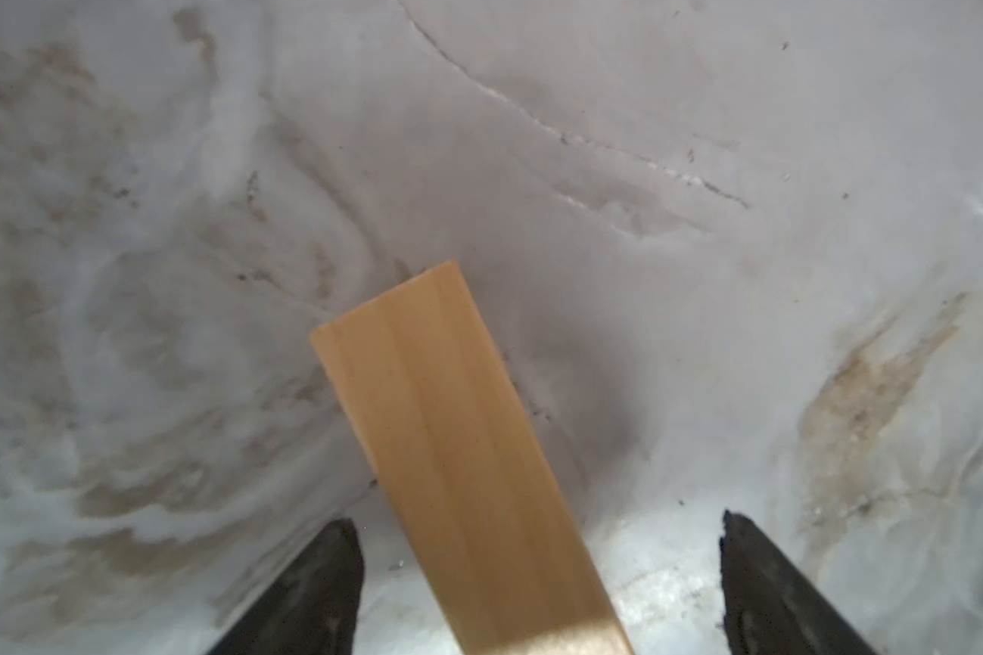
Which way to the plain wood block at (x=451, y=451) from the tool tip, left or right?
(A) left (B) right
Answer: A
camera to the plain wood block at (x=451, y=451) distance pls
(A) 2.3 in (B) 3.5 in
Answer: B
